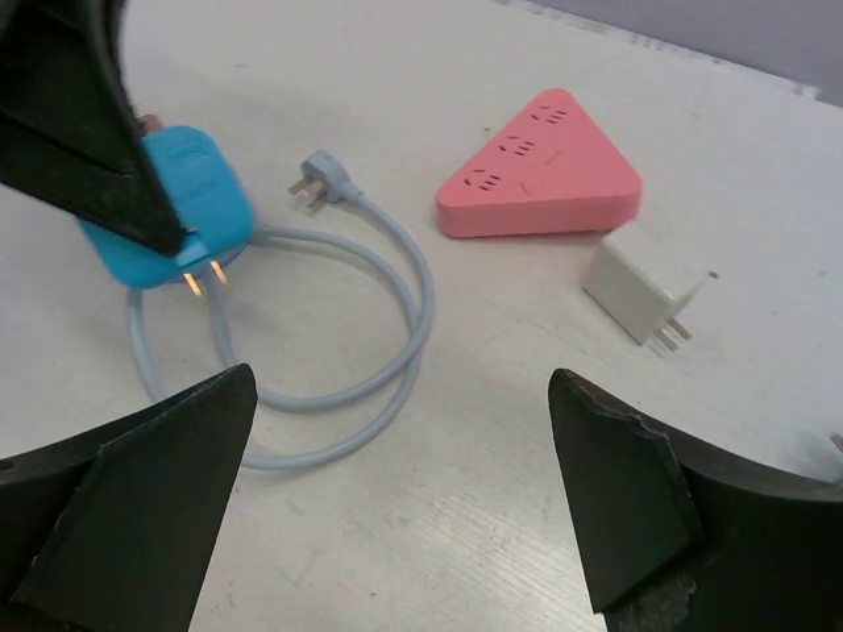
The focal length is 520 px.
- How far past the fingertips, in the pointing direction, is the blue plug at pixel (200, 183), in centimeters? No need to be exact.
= 10
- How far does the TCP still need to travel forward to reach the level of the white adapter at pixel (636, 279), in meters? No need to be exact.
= 0.13
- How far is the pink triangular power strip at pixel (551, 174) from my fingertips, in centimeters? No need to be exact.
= 25
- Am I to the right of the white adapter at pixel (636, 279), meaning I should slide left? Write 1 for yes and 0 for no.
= 0
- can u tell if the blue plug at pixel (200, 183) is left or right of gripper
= left
